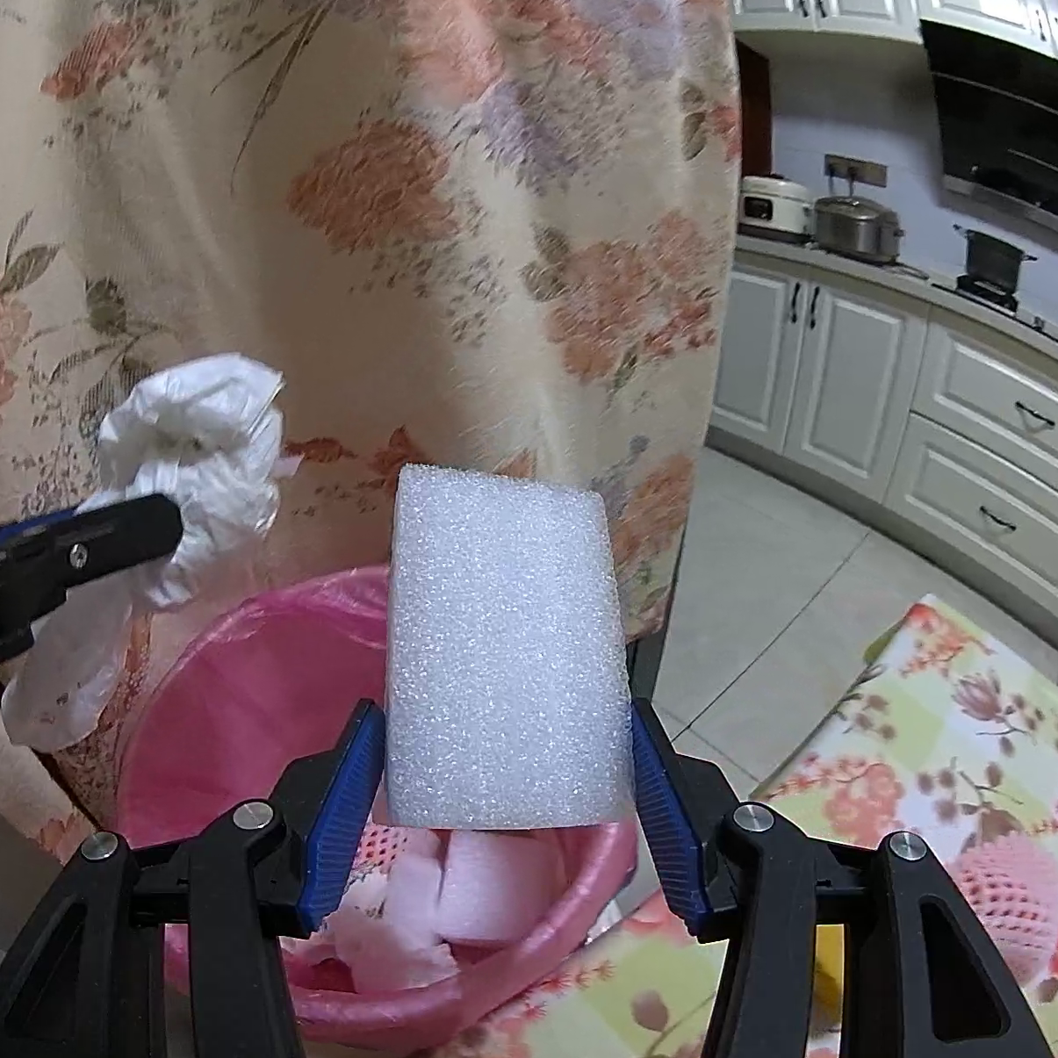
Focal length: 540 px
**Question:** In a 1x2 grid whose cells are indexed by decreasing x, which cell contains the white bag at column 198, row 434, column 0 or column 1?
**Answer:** column 1

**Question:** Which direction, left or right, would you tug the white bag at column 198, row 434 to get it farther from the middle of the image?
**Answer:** left

